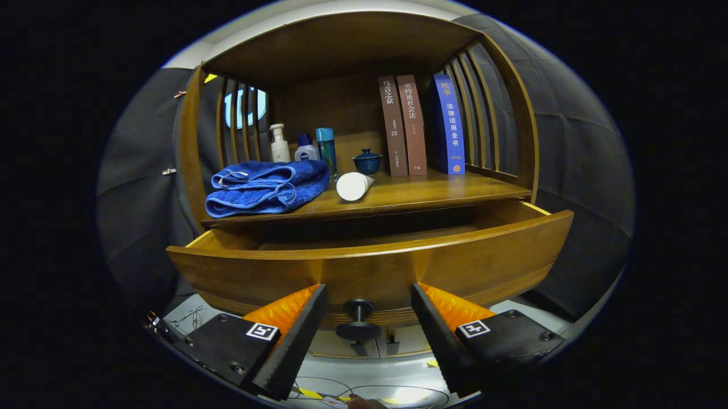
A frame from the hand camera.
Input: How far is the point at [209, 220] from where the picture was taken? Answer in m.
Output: 0.216 m, roughly.
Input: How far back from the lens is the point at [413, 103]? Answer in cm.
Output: 31.6 cm or so.
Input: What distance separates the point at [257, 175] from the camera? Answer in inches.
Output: Roughly 9.6 in.
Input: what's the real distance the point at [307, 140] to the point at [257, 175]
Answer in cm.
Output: Roughly 21.7 cm in a straight line.
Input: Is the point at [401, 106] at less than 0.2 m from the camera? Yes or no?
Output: No.
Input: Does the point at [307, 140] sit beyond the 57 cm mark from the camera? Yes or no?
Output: No.
